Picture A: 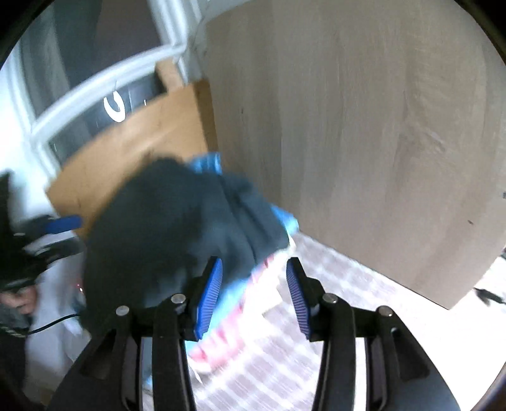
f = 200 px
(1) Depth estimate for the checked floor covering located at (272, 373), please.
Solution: About 19.8 cm.
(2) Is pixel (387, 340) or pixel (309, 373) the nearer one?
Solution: pixel (387, 340)
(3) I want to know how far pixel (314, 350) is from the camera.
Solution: Estimated at 20.9 cm.
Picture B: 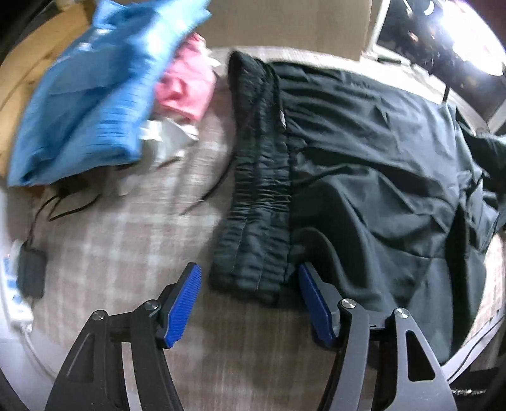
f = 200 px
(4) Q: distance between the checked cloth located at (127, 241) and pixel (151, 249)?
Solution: 3.0 cm or so.
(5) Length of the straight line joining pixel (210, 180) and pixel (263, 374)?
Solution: Estimated: 17.3 cm.
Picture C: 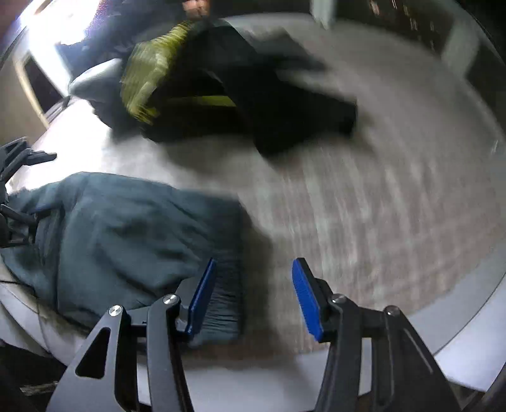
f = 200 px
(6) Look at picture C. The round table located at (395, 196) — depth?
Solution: About 16.9 cm.
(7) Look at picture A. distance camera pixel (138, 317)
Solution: 6.4 cm from the camera.
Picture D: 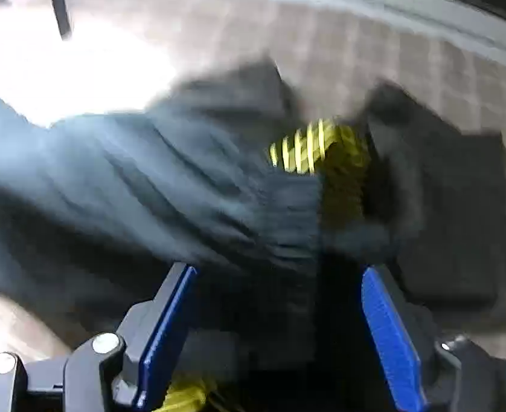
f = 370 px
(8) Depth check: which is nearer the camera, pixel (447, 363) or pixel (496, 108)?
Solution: Pixel (447, 363), by the look of it.
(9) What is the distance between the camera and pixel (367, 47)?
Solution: Looks like 38.5 cm.
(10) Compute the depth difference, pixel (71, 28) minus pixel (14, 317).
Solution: Roughly 11.4 cm farther from the camera.
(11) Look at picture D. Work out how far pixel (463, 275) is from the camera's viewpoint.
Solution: I'd estimate 28.7 cm.
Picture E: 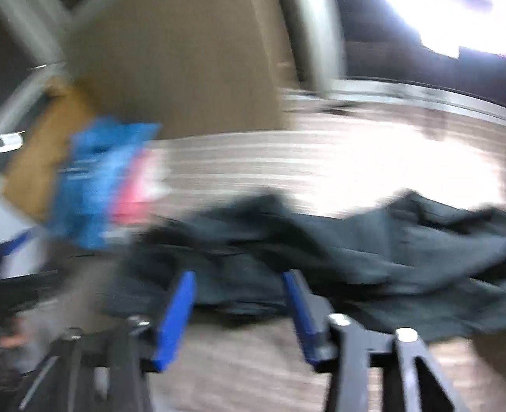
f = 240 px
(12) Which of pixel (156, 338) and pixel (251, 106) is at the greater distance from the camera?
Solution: Pixel (251, 106) is the more distant one.
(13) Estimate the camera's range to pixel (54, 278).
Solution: Close to 17.2 cm.
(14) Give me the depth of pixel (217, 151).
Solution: About 52.7 cm from the camera.
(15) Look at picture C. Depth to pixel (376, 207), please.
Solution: I'd estimate 16.9 cm.
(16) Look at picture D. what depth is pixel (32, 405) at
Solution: The camera is 5.9 cm from pixel (32, 405).
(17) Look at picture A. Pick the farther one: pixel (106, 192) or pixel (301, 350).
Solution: The farther one is pixel (106, 192).
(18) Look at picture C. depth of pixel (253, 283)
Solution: That's 15.9 cm.
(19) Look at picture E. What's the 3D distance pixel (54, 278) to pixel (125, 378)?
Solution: It comes to 21.3 cm.
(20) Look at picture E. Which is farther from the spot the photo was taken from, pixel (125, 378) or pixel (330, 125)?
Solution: That would be pixel (330, 125).
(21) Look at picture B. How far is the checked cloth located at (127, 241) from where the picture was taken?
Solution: Roughly 15.4 cm from the viewpoint.
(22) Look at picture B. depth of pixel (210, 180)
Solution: The camera is 17.0 cm from pixel (210, 180).
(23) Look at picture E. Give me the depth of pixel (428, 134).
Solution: Pixel (428, 134) sits about 38.2 cm away.
